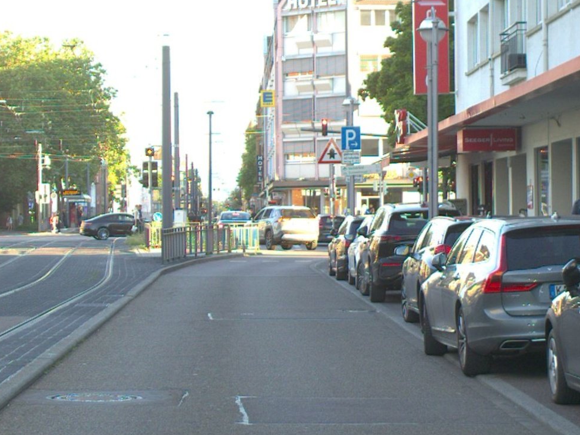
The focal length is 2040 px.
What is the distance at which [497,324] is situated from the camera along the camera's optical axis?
60.2 feet

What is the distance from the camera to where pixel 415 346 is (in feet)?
76.3

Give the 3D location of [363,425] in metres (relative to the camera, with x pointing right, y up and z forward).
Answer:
(0.53, -1.50, 14.72)

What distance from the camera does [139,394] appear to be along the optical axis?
679 inches

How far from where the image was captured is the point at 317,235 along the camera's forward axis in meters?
76.0

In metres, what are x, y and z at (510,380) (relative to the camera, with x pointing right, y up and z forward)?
(2.01, -1.47, 18.53)

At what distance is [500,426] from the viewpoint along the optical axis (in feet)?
48.6

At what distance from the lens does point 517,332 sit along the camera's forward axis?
18124 mm

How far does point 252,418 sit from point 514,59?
120 ft

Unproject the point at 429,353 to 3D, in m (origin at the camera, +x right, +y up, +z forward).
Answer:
(1.53, -1.47, 22.22)

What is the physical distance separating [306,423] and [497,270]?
3.78m

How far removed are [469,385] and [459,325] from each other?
249cm

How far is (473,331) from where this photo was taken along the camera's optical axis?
19397 mm

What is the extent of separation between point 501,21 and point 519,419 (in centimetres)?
3965

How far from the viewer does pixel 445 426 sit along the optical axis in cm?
1478

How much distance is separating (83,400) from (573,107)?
924 inches

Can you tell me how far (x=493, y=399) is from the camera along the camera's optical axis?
17133mm
